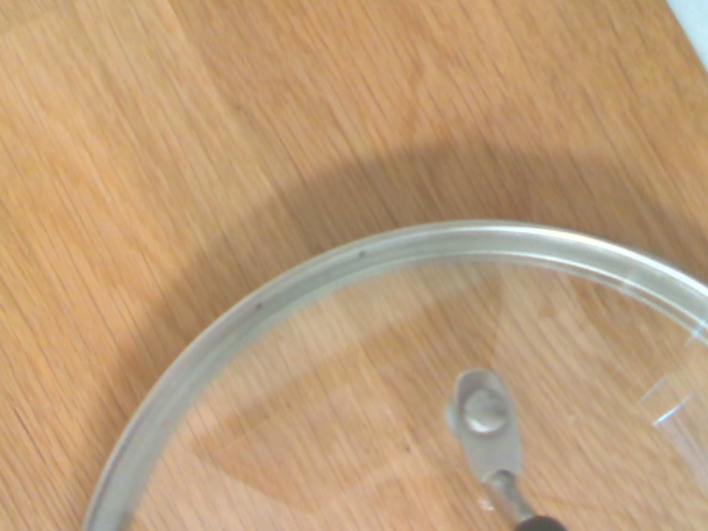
### What depth would a depth sensor at the camera report for point (173, 0)? Reply in plain English.
The depth is 18.3 cm.

### In this picture, how far from the camera is point (657, 376)? Reply in plain English.
It's 18.7 cm away.

### distance from camera to point (97, 364)? Reply in plain English.
Maybe 17.6 cm.

### Under 10 cm from the camera, point (487, 333)? True or false?
false

### How far from the camera would you say point (3, 12) is? Reply in plain English.
Roughly 17.9 cm from the viewpoint.

